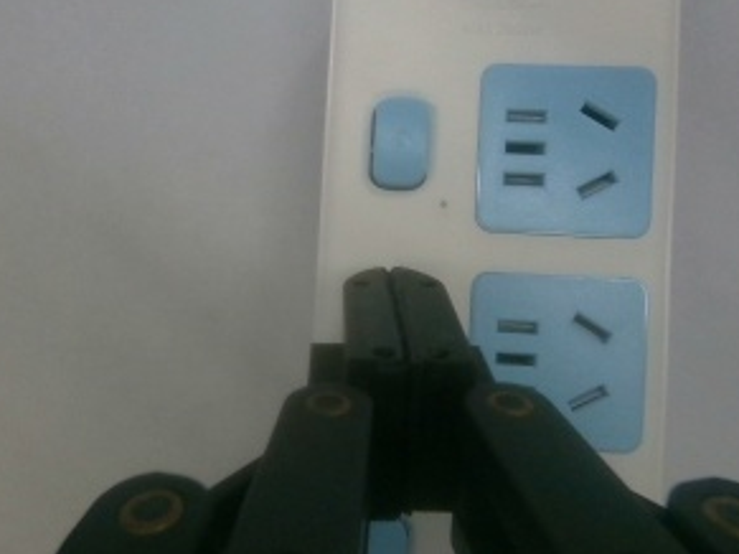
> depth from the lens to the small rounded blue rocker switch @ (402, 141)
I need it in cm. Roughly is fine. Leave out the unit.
11
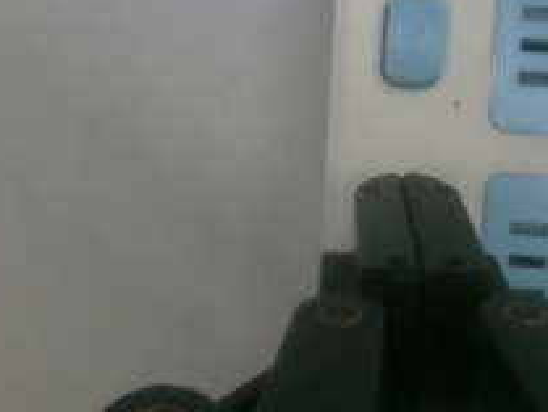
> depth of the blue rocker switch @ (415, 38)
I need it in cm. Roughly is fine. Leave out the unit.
11
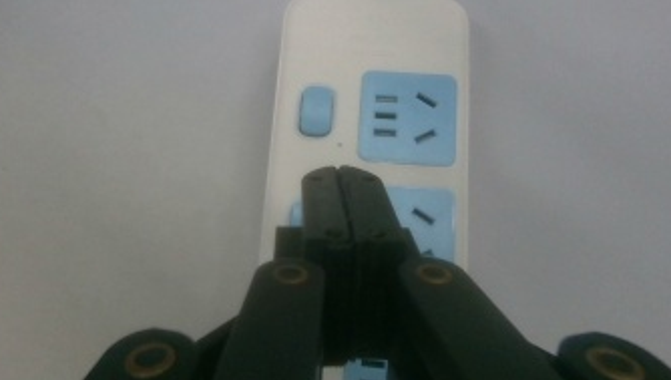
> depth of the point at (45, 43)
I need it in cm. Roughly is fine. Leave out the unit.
19
